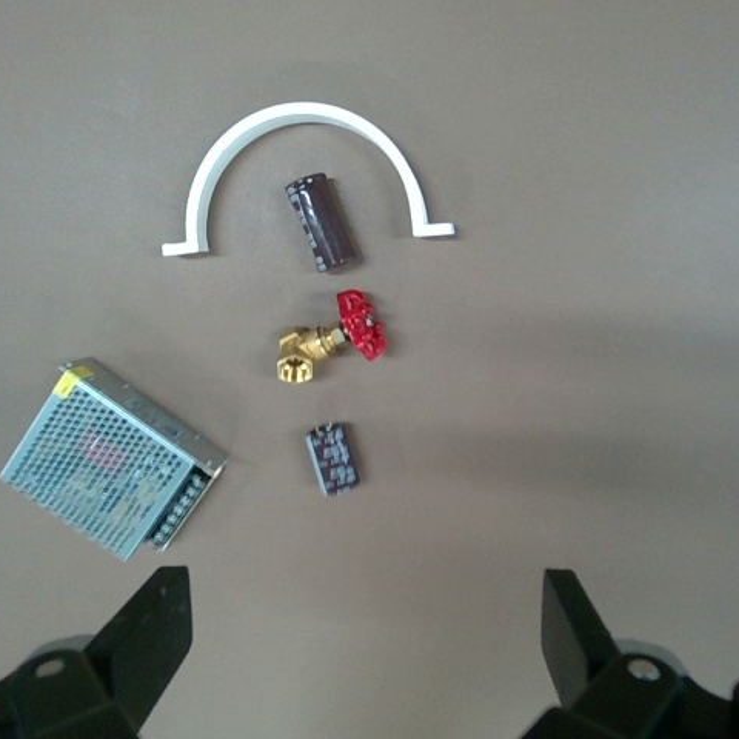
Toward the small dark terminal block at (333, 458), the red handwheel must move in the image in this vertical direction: down.
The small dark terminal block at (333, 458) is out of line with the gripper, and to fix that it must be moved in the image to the right.
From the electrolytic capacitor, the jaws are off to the right as seen in the photo.
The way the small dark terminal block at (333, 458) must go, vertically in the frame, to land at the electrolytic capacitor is up.
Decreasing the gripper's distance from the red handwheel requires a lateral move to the left.
